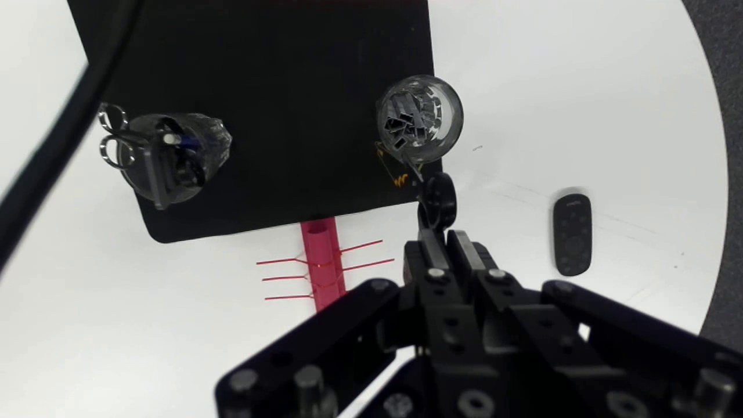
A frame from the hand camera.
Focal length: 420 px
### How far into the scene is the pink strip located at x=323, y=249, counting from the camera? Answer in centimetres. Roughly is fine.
52

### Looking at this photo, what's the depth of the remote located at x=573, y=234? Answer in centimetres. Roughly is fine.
57

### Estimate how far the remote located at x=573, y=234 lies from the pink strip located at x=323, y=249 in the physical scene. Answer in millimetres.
335

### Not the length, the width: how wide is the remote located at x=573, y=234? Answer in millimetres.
54

